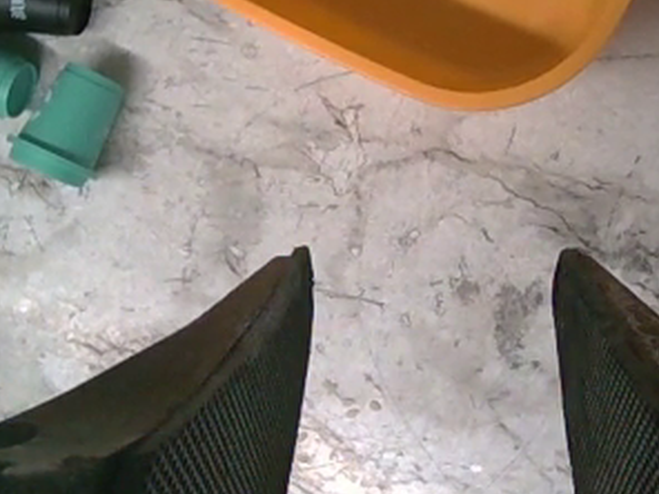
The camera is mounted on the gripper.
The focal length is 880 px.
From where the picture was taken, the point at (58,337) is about 38.1 centimetres away.
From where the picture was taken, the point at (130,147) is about 36.9 centimetres away.
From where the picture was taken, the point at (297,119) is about 35.0 centimetres away.
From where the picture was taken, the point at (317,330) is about 35.2 centimetres away.
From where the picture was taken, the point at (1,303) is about 38.8 centimetres away.
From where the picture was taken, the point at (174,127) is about 36.4 centimetres away.
